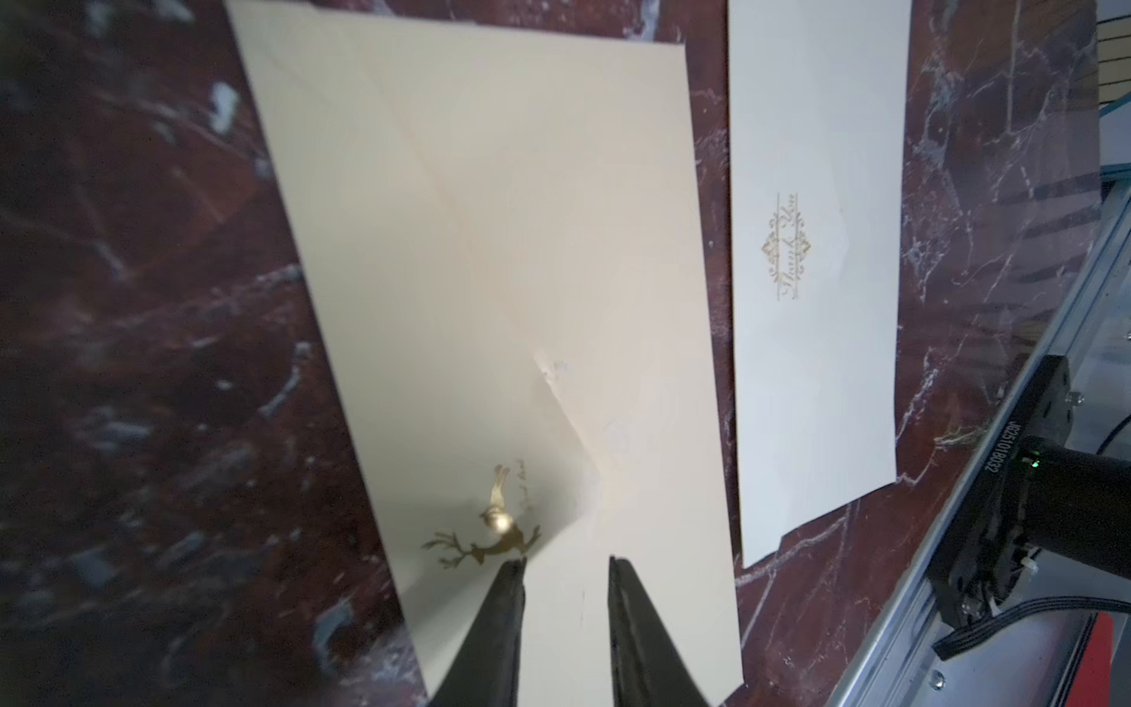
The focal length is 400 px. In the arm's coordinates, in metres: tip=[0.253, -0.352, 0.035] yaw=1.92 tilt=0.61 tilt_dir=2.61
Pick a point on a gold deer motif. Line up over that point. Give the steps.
Gold deer motif: pixel (496, 519)
Spot straight below the gripper: (533, 539)
Gap right in the picture ≈ -0.011 m
Gap up in the picture ≈ 0.007 m
Picture right, in the arm's axes = (cos(yaw), sin(yaw)) = (cos(1.92), sin(1.92)) = (-0.342, 0.940)
Picture up, in the arm's axes = (-sin(yaw), cos(yaw)) = (-0.940, -0.342)
Move = gap right * picture right + gap up * picture up = -0.011 * (-0.342, 0.940) + 0.007 * (-0.940, -0.342) = (-0.003, -0.013) m
Target = tip + move = (0.253, -0.352) + (-0.003, -0.013) = (0.250, -0.365) m
Length of the move = sqrt((-0.003)^2 + (-0.013)^2) = 0.013 m
Lined up to begin with (within 0.02 m)? 0.013 < 0.02, so yes
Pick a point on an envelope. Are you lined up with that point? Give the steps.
Envelope: pixel (485, 160)
Spot straight below the gripper: (533, 539)
Gap right in the picture ≈ -0.013 m
Gap up in the picture ≈ 0.093 m
Picture right, in the arm's axes = (cos(yaw), sin(yaw)) = (cos(1.92), sin(1.92)) = (-0.342, 0.940)
Picture up, in the arm's axes = (-sin(yaw), cos(yaw)) = (-0.940, -0.342)
Move = gap right * picture right + gap up * picture up = -0.013 * (-0.342, 0.940) + 0.093 * (-0.940, -0.342) = (-0.083, -0.044) m
Target = tip + move = (0.253, -0.352) + (-0.083, -0.044) = (0.170, -0.396) m
Length of the move = sqrt((-0.083)^2 + (-0.044)^2) = 0.094 m
Lined up (within 0.02 m)? 0.094 >= 0.02, so no
